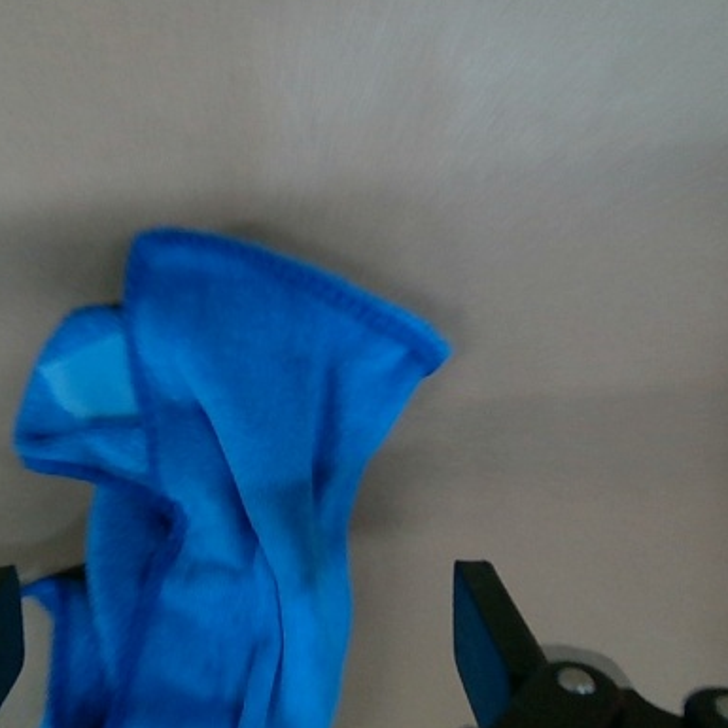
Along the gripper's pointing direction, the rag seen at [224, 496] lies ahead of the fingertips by 0.04 m.
